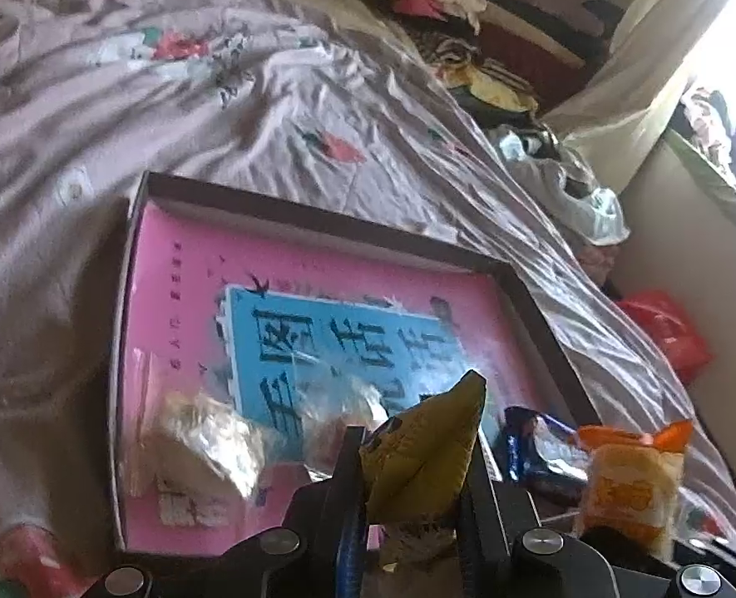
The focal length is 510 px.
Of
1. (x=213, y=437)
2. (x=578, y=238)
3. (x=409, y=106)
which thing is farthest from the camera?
(x=578, y=238)

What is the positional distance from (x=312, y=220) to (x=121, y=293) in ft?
0.51

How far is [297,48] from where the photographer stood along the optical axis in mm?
669

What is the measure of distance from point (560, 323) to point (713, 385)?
4.343 feet

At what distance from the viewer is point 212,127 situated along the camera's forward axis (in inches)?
16.86

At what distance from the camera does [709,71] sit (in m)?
1.65

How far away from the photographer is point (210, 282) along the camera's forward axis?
0.29 metres

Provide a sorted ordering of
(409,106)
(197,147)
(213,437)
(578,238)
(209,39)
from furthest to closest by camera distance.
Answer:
(578,238) → (409,106) → (209,39) → (197,147) → (213,437)

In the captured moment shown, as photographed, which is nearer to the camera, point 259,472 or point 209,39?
point 259,472

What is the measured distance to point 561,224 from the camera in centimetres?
139.3

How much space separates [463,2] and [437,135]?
3.719ft

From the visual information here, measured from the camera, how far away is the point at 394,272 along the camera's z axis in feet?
1.27

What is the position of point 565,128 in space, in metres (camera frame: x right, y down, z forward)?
(0.702, -0.622, 1.686)

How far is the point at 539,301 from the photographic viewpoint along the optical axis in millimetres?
471

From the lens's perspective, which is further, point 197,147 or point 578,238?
point 578,238

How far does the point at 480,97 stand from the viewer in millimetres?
1616

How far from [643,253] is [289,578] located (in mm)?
1904

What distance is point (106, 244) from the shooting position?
25.6 cm

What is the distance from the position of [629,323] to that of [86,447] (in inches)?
21.26

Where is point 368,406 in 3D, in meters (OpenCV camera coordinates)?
(0.000, 0.050, 0.237)

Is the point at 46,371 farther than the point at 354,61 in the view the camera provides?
No

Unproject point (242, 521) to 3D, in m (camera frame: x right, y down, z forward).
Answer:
(-0.052, 0.088, 0.189)

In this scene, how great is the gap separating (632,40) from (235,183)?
179.2 cm
